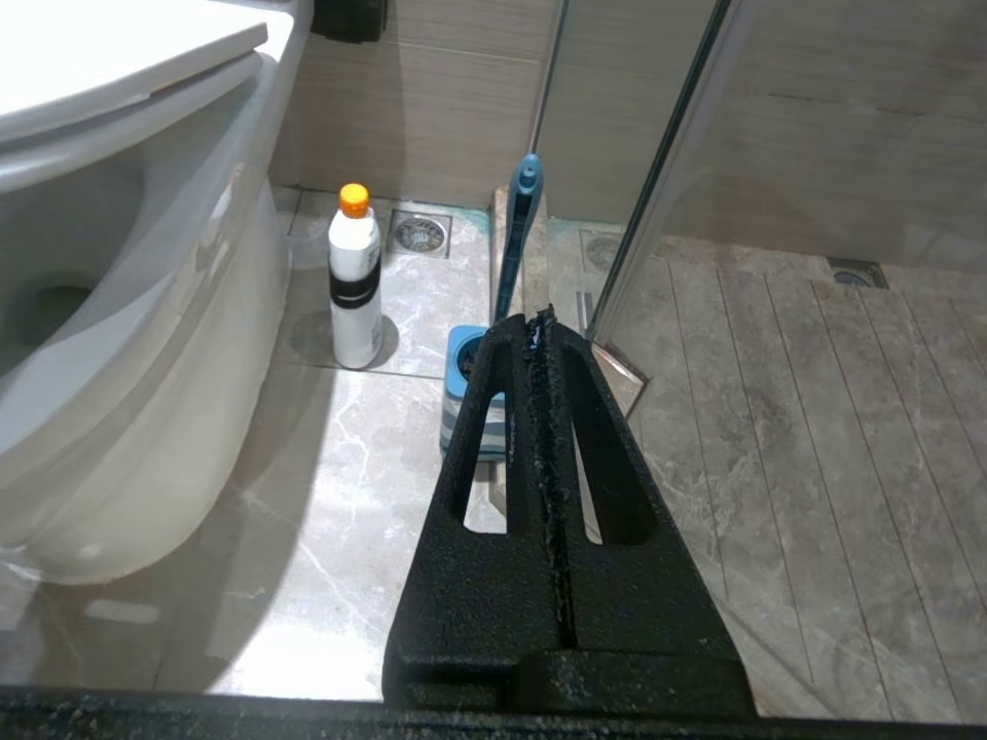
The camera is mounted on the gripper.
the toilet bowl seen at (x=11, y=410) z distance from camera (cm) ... 39.0
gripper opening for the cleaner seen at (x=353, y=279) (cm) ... 6.1
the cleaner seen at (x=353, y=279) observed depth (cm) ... 77.6
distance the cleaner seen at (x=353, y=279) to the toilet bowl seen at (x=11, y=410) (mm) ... 430
